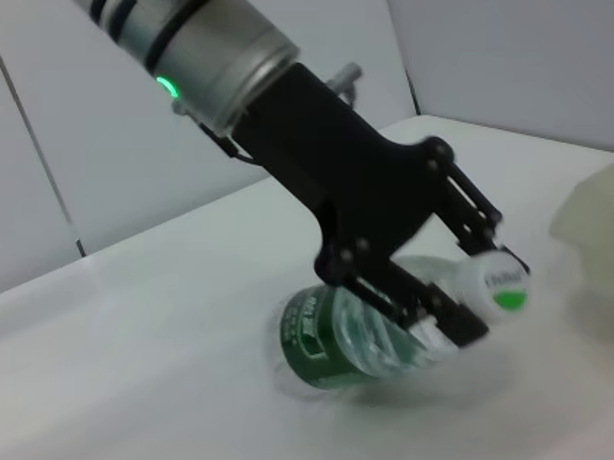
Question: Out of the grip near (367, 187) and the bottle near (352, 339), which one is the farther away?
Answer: bottle

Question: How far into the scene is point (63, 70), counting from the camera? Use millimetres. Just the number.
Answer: 861

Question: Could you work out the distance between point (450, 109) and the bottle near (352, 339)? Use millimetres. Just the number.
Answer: 535

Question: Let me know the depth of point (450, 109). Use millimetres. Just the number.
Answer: 954

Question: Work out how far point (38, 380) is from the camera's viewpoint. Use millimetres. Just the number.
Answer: 669

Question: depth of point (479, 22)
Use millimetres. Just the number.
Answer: 837

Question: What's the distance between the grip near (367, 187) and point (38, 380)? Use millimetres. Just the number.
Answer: 377

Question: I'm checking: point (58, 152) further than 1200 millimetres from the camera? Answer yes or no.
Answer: no

